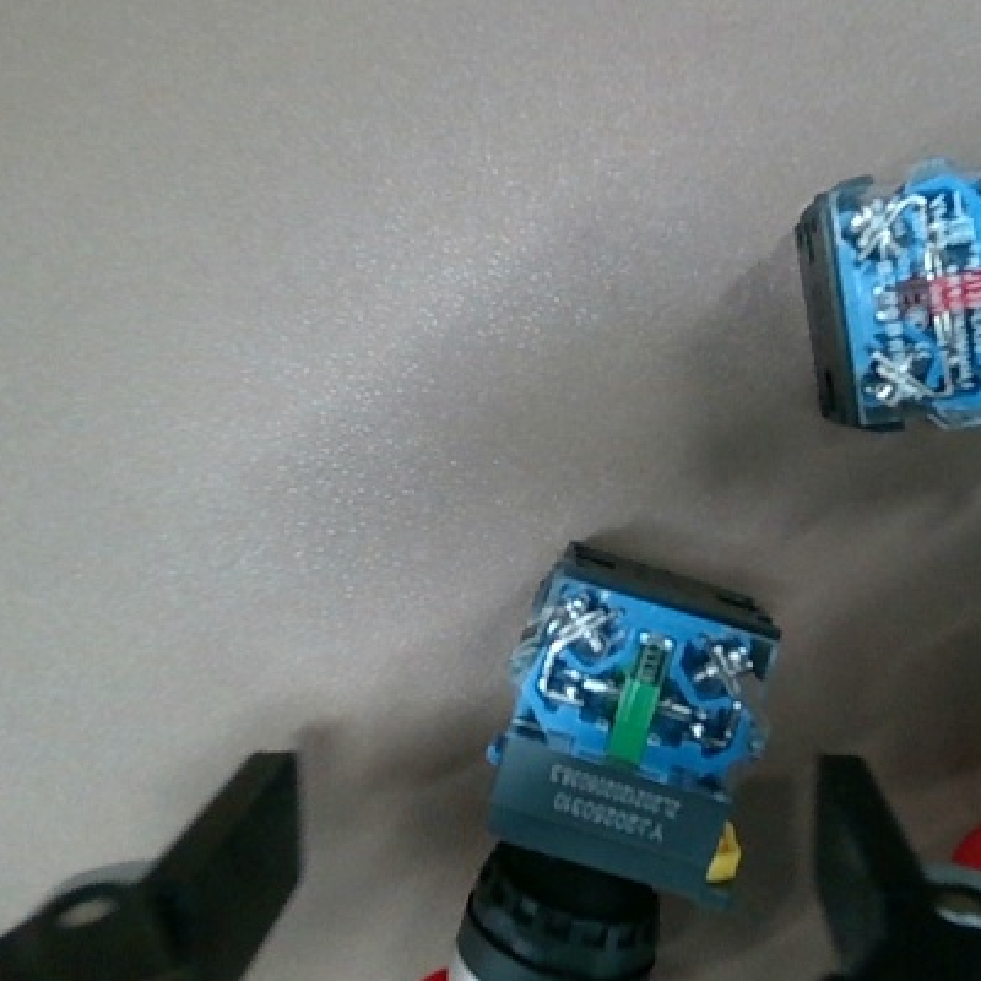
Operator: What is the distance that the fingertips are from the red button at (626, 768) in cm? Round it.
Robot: about 4 cm
